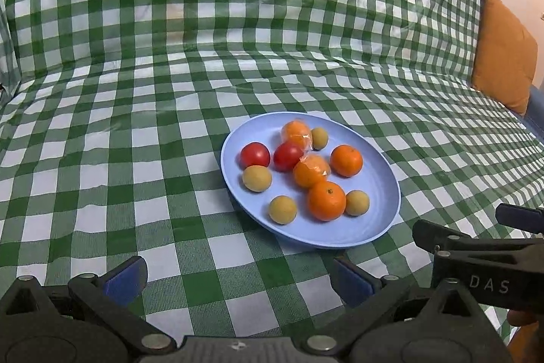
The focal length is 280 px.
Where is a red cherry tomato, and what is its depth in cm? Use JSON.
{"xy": [255, 154], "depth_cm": 28.4}
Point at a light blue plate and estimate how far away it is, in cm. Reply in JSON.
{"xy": [347, 231], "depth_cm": 25.4}
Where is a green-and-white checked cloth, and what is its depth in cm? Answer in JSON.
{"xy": [135, 52], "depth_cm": 46.4}
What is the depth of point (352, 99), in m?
0.433
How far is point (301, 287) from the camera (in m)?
0.212
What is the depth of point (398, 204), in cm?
25.5
